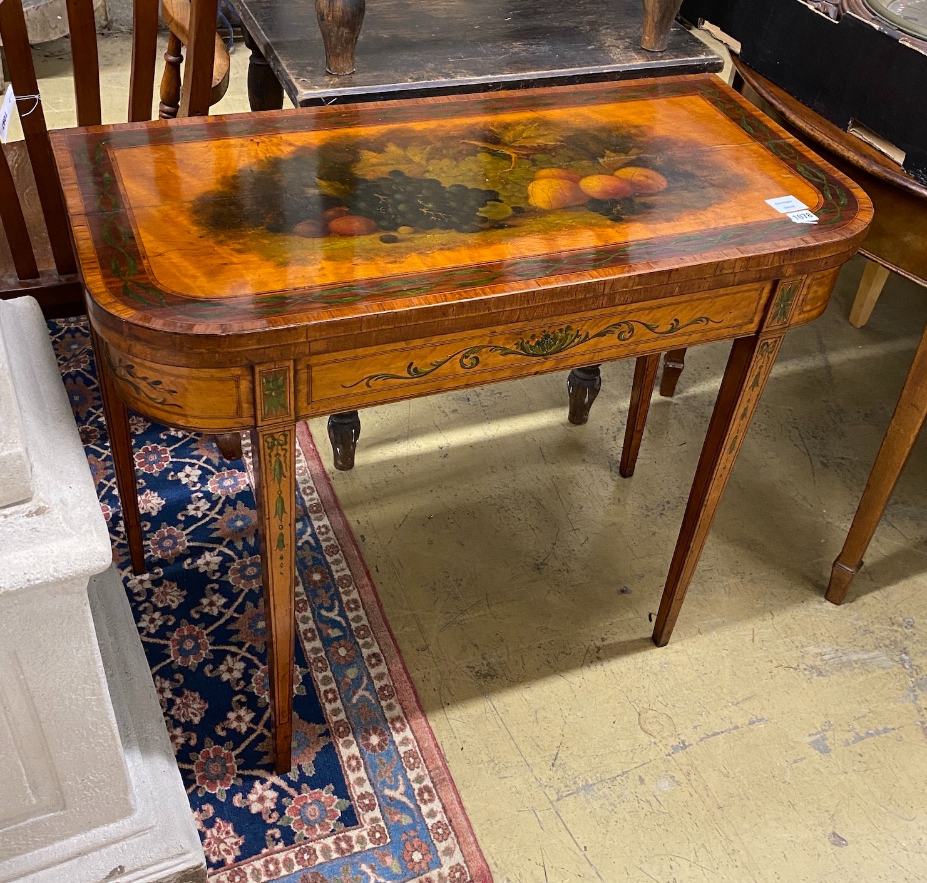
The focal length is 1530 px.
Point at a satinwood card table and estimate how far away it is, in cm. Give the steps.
Pixel: (441, 270)
Edges: (91, 308), (869, 214)
Apparent span = √((869 - 91)² + (308 - 214)²) = 784 px
Physical span ≈ 87.0 cm
Distance from the camera = focal length · physical span / apparent span = 1530 · 87.0 / 784 = 169.8 cm
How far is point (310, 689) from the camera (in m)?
2.099
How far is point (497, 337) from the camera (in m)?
1.638
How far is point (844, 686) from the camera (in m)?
2.163
